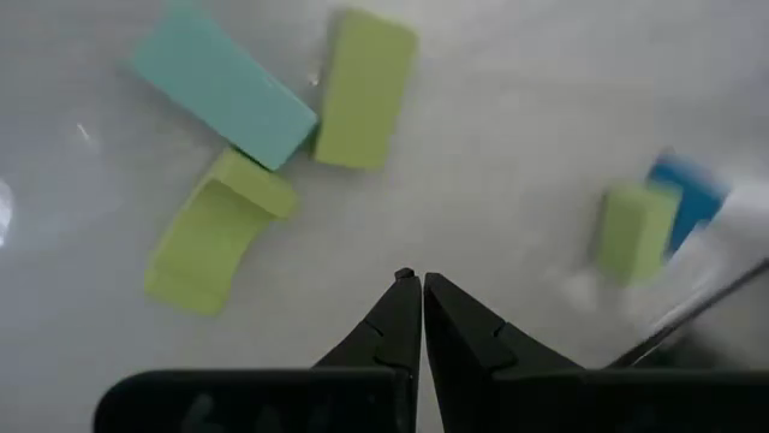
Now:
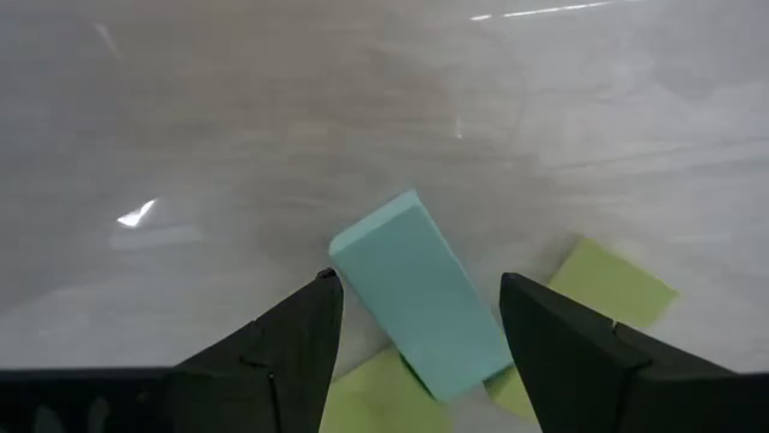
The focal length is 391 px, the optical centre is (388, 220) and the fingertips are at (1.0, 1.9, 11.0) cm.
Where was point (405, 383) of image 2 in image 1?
[247, 167]
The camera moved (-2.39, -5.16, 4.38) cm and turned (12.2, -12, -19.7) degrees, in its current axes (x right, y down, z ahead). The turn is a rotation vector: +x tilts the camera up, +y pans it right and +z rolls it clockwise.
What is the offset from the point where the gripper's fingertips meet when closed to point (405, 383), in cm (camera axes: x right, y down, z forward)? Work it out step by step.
Same point in image 1: (247, 167)
Lens distortion: small
With the camera's turn undone = (247, 167) rotated by (-12.2, 12, 19.7) degrees = (345, 222)
Shift in y = 222 − 383 = -161 px
Pixels from centre = 222 − 220 = 2 px
Depth = (focal length × move down − pixels from centre × move ahead) / shift = (391 × (-5.16) − 2 × 4.38) / (-161) = (-2017.56 − 8.76) / (-161) = -2026.32 / (-161) = 12.6 cm
Right of the camera = (x − centre x) × depth / focal length = (405 − 388) × 12.6 / 391 = 0.5 cm
Down from the camera = (y − centre y) × depth / focal length = (383 − 220) × 12.6 / 391 = 5.3 cm
Offset = (right, down, depth) − fingertips = (0.5, 5.3, 12.6) − (1.0, 1.9, 11.0) = (-0.5, 3.4, 1.6) cm
Between the fingers? no
